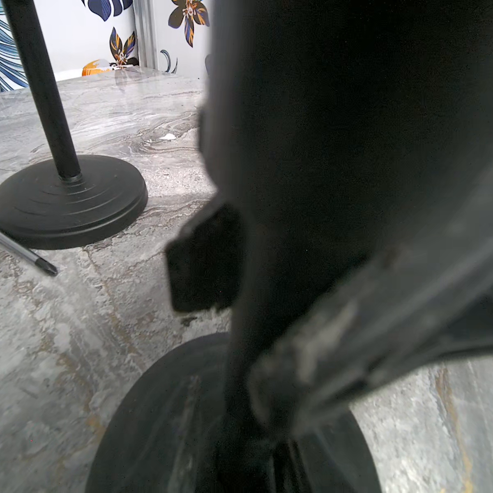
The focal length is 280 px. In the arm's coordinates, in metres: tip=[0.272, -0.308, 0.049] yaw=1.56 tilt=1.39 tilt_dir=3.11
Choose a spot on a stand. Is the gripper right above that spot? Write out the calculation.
Stand: at (74, 199)
Where the gripper would land: (230, 436)
Offset right in the picture ≈ -0.121 m
Offset up in the picture ≈ 0.137 m
Picture right, in the arm's axes = (cos(yaw), sin(yaw)) = (cos(1.56), sin(1.56)) = (0.011, 1.000)
Picture up, in the arm's axes = (-sin(yaw), cos(yaw)) = (-1.000, 0.011)
Move = offset right · picture right + offset up · picture up = -0.121 · (0.011, 1.000) + 0.137 · (-1.000, 0.011) = (-0.138, -0.119) m
Goal = tip + move = (0.272, -0.308) + (-0.138, -0.119) = (0.134, -0.427) m
Distance to move = √((-0.138)² + (-0.119)²) = 0.182 m
Lined up (within 0.02 m)? 0.182 ≥ 0.02, so no
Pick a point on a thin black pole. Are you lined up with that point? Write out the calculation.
Thin black pole: at (58, 134)
Where the gripper would land: (230, 436)
Offset right in the picture ≈ -0.130 m
Offset up in the picture ≈ 0.155 m
Picture right, in the arm's axes = (cos(yaw), sin(yaw)) = (cos(1.56), sin(1.56)) = (0.011, 1.000)
Picture up, in the arm's axes = (-sin(yaw), cos(yaw)) = (-1.000, 0.011)
Move = offset right · picture right + offset up · picture up = -0.130 · (0.011, 1.000) + 0.155 · (-1.000, 0.011) = (-0.156, -0.128) m
Goal = tip + move = (0.272, -0.308) + (-0.156, -0.128) = (0.116, -0.436) m
Distance to move = √((-0.156)² + (-0.128)²) = 0.202 m
Lined up (within 0.02 m)? 0.202 ≥ 0.02, so no
